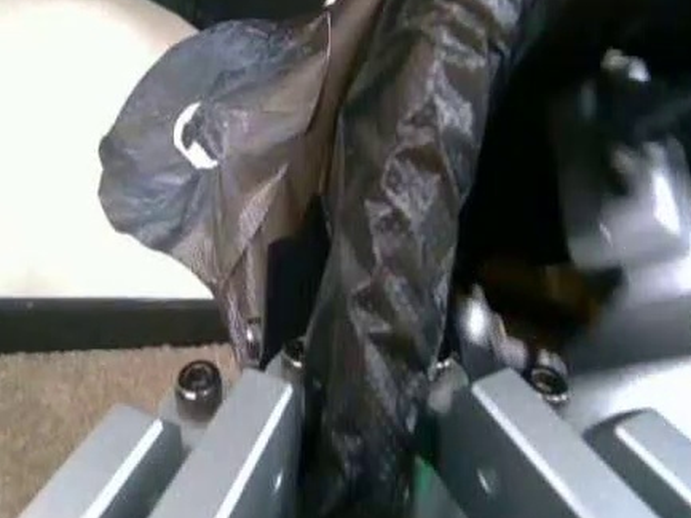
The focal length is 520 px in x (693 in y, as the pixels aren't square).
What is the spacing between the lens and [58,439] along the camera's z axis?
0.46 meters

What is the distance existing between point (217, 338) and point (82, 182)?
0.24 meters

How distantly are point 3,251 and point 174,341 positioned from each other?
213 millimetres

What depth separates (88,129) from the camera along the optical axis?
0.39 meters

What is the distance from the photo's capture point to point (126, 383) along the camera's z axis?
52.8 cm

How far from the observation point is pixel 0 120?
0.35 meters

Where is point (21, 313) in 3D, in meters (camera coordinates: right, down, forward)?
(-0.303, 0.039, 0.455)

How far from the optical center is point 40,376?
47.7 centimetres

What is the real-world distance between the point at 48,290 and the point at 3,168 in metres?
0.12

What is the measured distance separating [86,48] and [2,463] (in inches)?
10.92

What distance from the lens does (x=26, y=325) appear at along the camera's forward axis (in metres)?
0.46

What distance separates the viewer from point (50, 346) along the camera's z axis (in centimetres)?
49.2

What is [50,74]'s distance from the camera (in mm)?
348

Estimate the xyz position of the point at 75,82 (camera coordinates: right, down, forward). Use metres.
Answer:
(-0.201, -0.099, 0.360)
